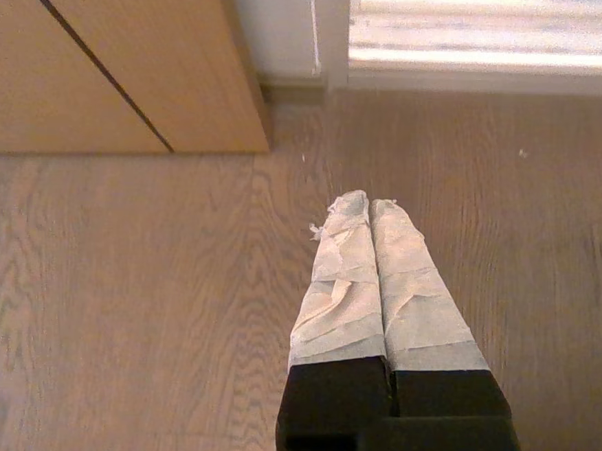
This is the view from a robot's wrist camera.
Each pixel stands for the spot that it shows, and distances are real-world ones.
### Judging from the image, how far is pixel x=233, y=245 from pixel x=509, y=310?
42.4 cm

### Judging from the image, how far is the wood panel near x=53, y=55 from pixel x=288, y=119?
35.7 cm

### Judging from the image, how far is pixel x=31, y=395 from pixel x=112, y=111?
42.4 cm

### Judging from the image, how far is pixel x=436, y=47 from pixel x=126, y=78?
45.6 cm

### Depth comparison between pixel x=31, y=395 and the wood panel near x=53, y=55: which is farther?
pixel x=31, y=395

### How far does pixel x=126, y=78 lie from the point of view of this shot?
51.8 cm

